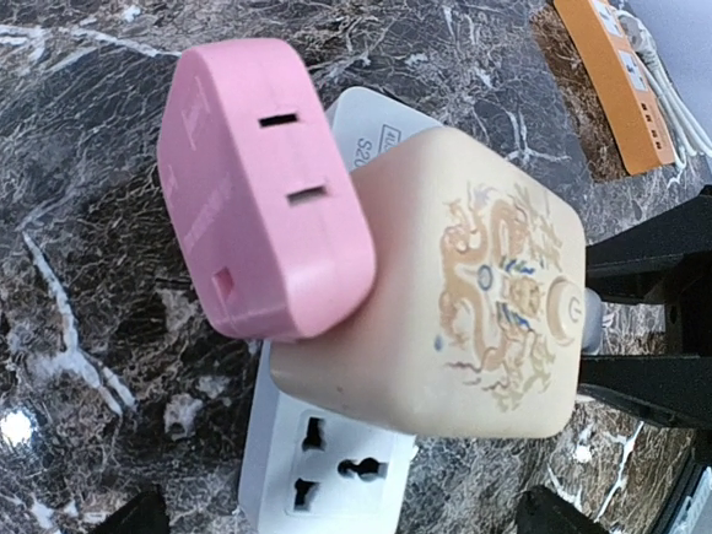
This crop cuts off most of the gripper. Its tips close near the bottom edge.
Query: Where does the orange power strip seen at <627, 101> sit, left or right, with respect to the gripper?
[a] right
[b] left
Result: a
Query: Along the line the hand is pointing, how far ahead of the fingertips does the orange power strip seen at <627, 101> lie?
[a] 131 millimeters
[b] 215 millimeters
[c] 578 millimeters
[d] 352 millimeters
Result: b
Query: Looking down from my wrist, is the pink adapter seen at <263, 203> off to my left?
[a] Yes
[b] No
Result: a
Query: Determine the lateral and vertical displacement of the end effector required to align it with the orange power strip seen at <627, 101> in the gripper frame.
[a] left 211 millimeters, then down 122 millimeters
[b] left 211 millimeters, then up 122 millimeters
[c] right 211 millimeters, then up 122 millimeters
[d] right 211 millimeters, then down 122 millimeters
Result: c
